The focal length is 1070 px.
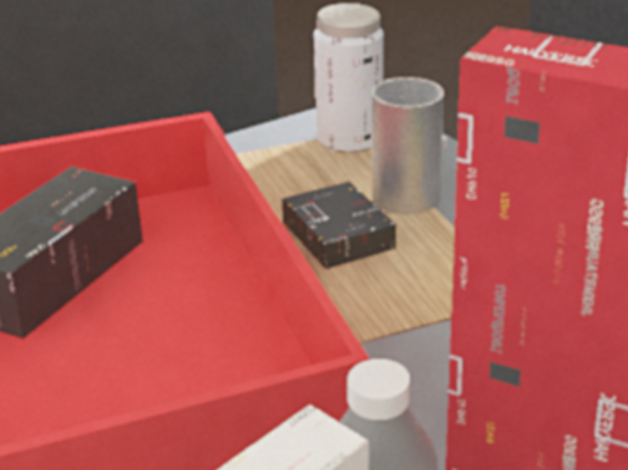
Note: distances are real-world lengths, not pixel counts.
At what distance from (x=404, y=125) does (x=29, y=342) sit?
358 millimetres

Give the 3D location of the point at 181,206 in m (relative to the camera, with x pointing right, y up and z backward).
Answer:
(-0.122, 0.027, -1.005)

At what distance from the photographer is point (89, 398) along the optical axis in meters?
0.778

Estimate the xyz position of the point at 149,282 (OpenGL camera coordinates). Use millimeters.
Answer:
(-135, -39, -899)

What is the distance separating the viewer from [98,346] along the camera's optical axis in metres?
0.829

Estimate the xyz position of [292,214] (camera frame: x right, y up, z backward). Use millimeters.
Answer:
(-19, 19, -951)

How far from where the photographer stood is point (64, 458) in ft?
2.110

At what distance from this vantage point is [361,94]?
105.6cm

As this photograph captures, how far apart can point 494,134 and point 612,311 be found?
11.3 centimetres

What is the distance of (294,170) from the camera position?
3.495ft

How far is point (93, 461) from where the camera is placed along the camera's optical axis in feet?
2.138

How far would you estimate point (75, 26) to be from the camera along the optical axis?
4.104 feet

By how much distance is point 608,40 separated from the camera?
123.4 centimetres

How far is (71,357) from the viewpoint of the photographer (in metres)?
0.819
